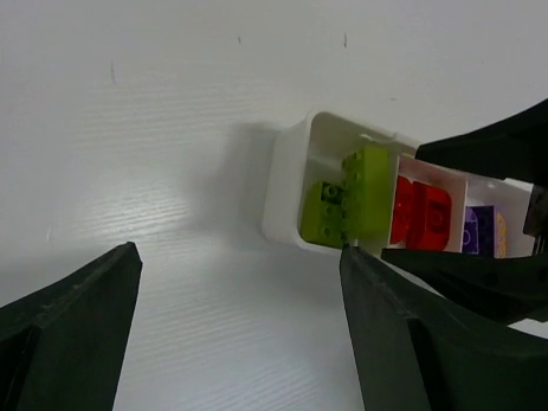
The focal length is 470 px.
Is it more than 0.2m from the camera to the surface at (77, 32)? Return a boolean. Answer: true
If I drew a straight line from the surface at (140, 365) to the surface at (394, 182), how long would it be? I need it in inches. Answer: about 8.7in
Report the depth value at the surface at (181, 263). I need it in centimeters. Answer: about 31.9cm
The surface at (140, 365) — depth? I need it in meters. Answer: about 0.301m
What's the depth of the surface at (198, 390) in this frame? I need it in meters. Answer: about 0.320m
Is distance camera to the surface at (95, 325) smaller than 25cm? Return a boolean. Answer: true
